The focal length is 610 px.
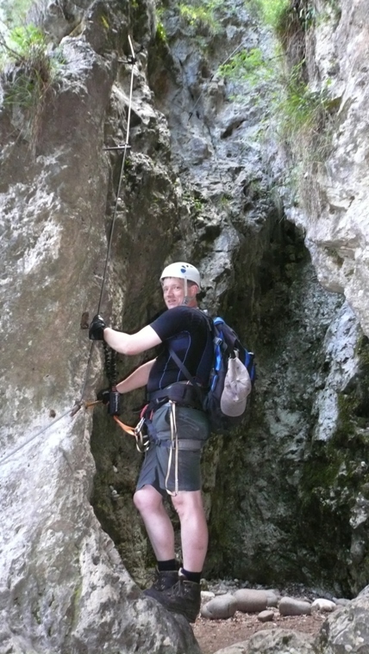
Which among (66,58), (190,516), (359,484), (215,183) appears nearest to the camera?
(190,516)

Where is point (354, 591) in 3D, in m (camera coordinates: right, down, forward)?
(1.86, 2.90, 6.66)

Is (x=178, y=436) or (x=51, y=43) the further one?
(x=51, y=43)

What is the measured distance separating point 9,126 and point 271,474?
17.3 feet

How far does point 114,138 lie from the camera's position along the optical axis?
5473 millimetres

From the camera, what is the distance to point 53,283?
450 centimetres

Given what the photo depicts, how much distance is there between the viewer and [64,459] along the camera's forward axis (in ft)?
13.6

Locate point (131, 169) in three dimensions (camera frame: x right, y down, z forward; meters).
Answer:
(-0.50, -1.48, 5.70)

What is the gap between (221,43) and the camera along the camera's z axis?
901 cm

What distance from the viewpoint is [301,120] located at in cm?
505

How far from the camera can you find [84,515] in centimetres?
405

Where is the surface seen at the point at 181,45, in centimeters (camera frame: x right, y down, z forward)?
(-4, -399, 862)

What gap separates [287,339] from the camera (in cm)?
848

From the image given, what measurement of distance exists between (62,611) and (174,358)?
5.83ft

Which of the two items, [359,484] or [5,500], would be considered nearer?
[5,500]

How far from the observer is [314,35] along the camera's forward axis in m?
5.45

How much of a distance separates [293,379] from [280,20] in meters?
4.40

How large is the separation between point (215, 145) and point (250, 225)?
1.40 m

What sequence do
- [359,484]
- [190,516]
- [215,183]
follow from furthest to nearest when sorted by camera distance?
[215,183] > [359,484] > [190,516]

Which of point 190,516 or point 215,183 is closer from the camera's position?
point 190,516

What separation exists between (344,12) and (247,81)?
3579 mm

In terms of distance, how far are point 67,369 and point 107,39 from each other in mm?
2932

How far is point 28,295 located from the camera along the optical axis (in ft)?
14.6
